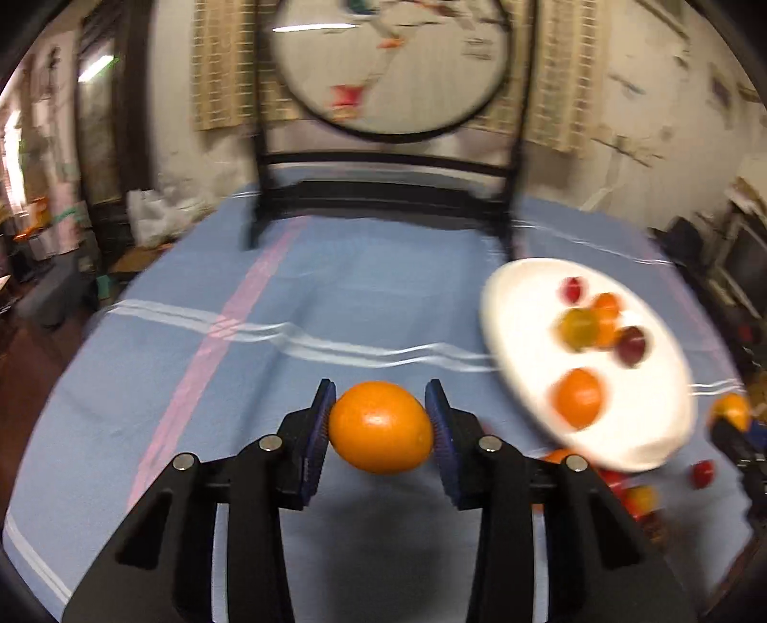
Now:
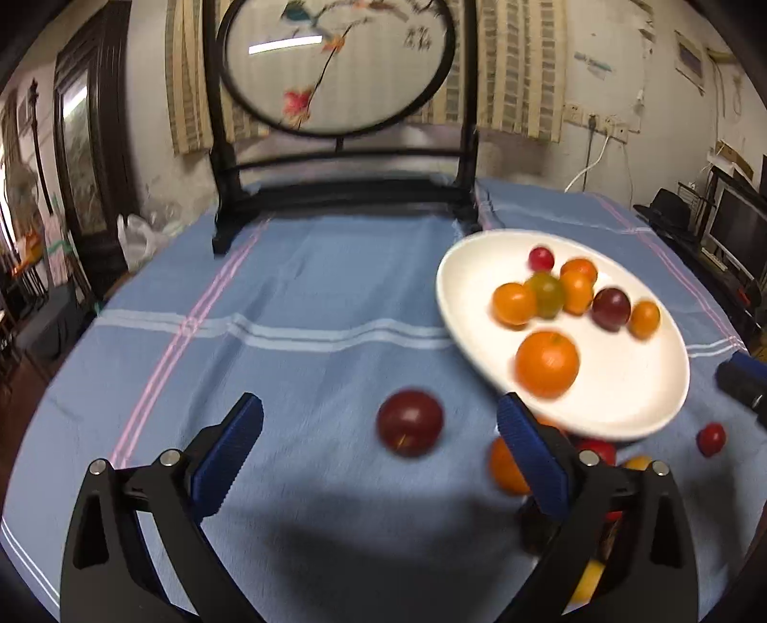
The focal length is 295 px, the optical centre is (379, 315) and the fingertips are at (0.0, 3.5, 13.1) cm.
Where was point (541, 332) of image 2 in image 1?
[580, 370]
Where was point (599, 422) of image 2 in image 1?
[617, 455]
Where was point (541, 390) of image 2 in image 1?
[573, 422]
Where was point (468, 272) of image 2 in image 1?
[511, 297]
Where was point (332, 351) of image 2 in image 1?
[382, 366]
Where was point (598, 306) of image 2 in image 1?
[622, 342]
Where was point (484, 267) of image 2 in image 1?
[525, 293]
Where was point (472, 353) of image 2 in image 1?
[514, 381]
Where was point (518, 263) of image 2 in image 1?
[554, 291]
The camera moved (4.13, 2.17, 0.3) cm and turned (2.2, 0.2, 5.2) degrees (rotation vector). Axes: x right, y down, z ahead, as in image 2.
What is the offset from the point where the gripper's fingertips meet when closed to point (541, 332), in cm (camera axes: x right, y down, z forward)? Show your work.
In image 1: (580, 370)
Lens distortion: too large to triangulate
Estimated depth ≈ 16.9 cm
Right of the camera ≈ 10.4 cm
Down from the camera ≈ 1.1 cm
Offset = (right, down, depth) − fingertips = (10.4, 1.1, 16.9) − (0.0, 3.5, 13.1) = (10.4, -2.4, 3.8) cm
Between the fingers? no
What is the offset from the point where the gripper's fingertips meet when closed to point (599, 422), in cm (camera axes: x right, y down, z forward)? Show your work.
In image 1: (617, 455)
Lens distortion: too large to triangulate
Estimated depth ≈ 15.0 cm
Right of the camera ≈ 15.0 cm
Down from the camera ≈ 7.4 cm
Offset = (right, down, depth) − fingertips = (15.0, 7.4, 15.0) − (0.0, 3.5, 13.1) = (15.0, 3.9, 1.9) cm
Between the fingers? no
